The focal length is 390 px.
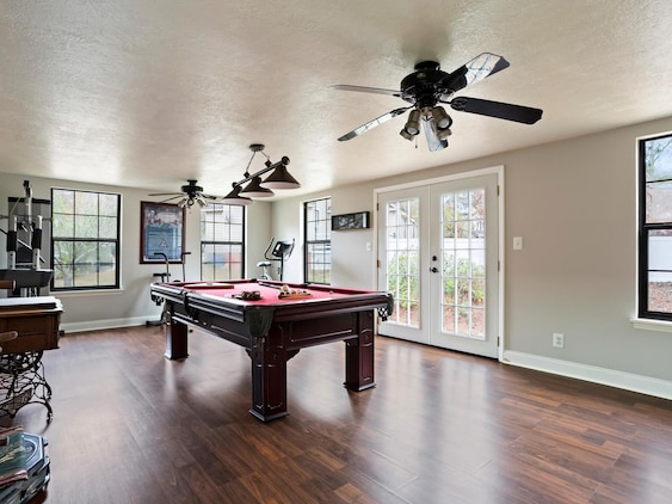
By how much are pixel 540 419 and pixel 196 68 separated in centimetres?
320

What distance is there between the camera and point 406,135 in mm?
2301

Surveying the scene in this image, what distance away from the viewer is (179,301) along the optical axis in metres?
3.64

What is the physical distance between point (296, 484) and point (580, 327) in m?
2.98

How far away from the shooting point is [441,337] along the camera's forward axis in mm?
4774

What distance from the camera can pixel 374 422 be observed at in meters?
2.68

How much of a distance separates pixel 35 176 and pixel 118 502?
212 inches

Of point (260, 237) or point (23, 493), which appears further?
point (260, 237)

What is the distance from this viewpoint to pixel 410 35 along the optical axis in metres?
1.94

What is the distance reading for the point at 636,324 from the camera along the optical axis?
3189mm

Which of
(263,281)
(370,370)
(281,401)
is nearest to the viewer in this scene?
(281,401)

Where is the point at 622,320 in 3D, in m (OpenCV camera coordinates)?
(2.48, 0.59, 3.29)

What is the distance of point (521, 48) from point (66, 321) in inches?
260

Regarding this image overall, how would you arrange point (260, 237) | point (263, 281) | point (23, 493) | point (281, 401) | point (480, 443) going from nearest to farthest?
1. point (23, 493)
2. point (480, 443)
3. point (281, 401)
4. point (263, 281)
5. point (260, 237)

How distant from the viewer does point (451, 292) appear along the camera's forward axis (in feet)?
15.3

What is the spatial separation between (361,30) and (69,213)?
5.84m

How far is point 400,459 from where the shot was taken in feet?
7.17

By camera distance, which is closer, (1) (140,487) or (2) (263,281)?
(1) (140,487)

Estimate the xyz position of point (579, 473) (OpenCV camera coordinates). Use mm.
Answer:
(1281, 1164, 2011)

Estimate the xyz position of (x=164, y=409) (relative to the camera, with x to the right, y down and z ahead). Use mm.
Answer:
(-1278, 1171, 2956)

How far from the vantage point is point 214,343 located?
16.7 ft

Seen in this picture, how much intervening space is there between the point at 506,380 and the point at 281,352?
2.13 meters

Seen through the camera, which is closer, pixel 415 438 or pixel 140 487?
pixel 140 487
